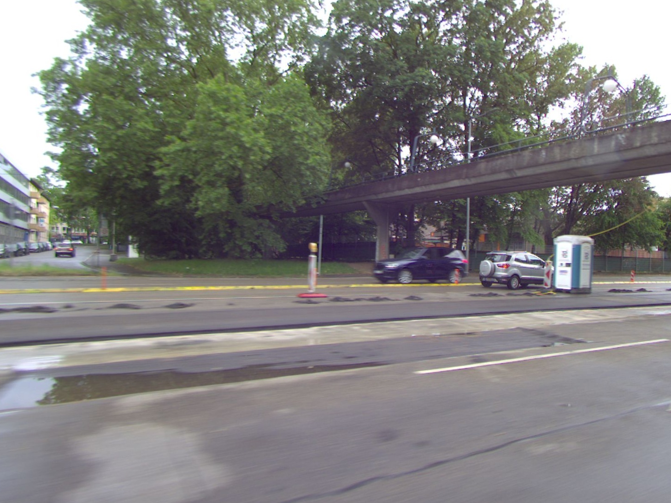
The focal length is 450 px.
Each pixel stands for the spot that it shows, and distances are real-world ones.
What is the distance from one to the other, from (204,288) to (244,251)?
21.8 m

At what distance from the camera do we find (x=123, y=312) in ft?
31.6

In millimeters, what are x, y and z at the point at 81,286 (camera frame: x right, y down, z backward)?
(-7614, 1018, -14223)

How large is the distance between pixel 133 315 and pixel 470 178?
17189 millimetres

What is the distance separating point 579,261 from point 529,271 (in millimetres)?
2252

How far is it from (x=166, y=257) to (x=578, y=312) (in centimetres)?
3320

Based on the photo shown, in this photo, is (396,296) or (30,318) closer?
(30,318)

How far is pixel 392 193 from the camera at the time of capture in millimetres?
28650

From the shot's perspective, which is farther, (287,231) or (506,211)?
(287,231)

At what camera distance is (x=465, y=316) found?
35.0 feet

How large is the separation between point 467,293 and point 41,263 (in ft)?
57.3

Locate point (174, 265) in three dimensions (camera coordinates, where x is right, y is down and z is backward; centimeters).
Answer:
(-1094, 90, -3190)

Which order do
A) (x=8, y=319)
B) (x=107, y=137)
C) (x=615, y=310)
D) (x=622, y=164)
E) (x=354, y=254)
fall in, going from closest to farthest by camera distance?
1. (x=8, y=319)
2. (x=615, y=310)
3. (x=622, y=164)
4. (x=107, y=137)
5. (x=354, y=254)

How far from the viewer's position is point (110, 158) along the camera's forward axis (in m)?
28.8

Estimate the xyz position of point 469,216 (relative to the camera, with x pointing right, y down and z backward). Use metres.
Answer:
(9.36, -2.35, -31.03)

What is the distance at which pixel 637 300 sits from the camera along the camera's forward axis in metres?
14.9

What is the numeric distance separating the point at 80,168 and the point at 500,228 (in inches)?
1224

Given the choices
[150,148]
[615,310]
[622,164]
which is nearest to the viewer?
[615,310]

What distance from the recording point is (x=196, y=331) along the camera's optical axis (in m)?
8.25

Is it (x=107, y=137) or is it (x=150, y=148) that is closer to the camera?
(x=107, y=137)

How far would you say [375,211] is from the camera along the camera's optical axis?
31822 millimetres

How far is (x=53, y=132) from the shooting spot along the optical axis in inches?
1192

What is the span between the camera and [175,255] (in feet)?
127
